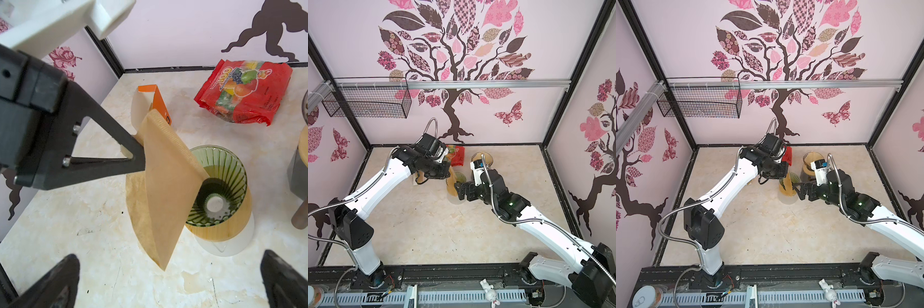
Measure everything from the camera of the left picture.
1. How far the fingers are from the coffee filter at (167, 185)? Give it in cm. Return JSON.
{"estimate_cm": 7.9}
